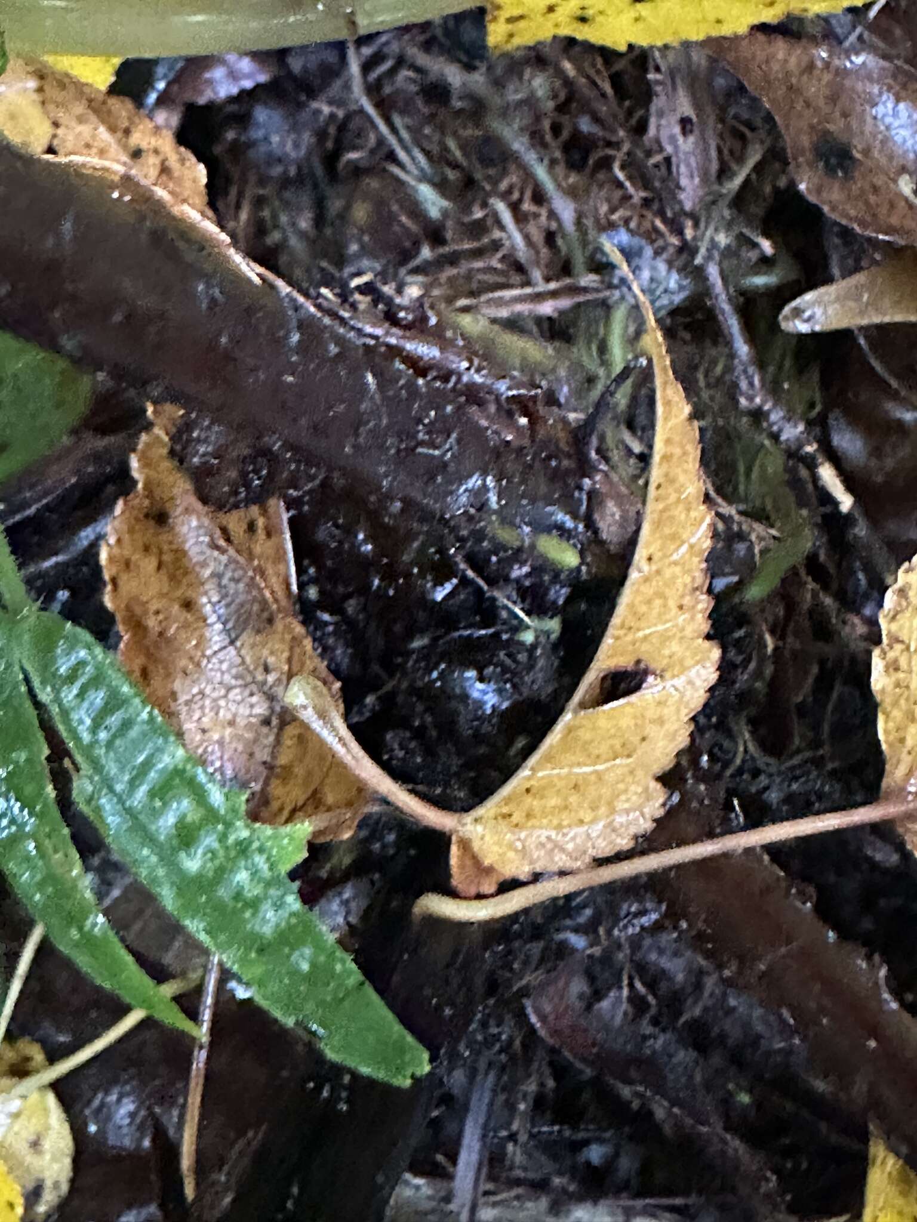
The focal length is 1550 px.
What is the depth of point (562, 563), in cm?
15.7
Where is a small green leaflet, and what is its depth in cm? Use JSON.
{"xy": [205, 853], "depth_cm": 14.2}
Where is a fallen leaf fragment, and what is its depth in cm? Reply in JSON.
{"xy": [596, 730], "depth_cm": 15.2}
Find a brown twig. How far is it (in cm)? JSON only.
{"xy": [787, 424], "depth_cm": 17.2}
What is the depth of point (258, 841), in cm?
14.2
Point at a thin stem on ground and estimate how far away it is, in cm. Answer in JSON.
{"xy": [198, 1079], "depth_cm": 15.9}
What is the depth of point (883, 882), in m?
0.170
